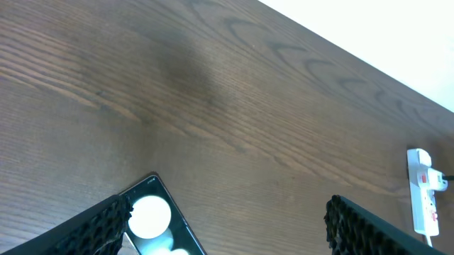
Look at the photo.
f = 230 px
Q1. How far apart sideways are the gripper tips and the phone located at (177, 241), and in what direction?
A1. Left 7.2 cm

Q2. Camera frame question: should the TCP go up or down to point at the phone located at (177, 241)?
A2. Down

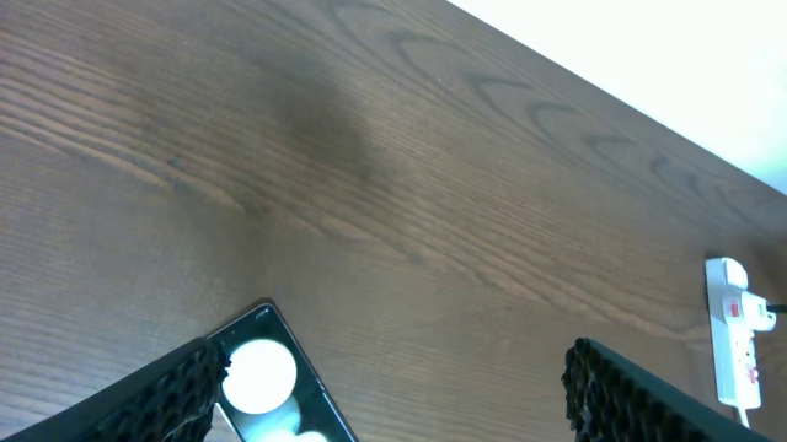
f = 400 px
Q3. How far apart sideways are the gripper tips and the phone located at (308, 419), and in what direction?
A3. Left 7.2 cm

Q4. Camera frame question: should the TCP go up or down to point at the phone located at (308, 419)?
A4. Down

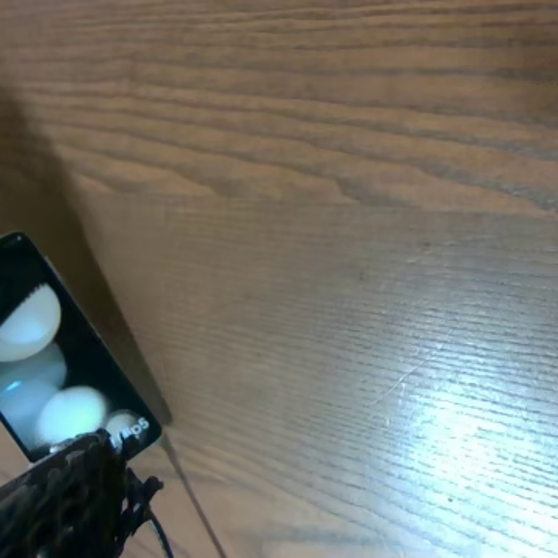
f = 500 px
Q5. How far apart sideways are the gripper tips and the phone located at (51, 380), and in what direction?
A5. Left 18.8 cm

